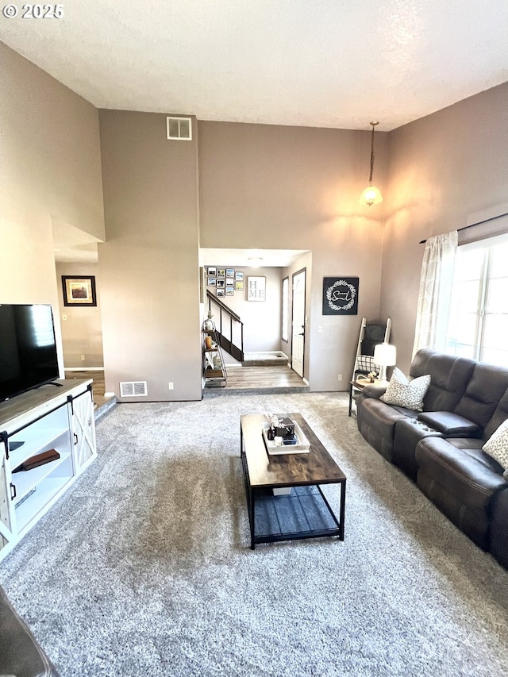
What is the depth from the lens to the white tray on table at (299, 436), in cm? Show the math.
Edges: (263, 440), (308, 440)
True span across the line of sight: about 33.4 cm
Apparent span = 308 - 263 = 45 px
Focal length: about 280 px
Depth = focal length * true span / apparent span = 280 * 33.4 / 45 = 207.8 cm
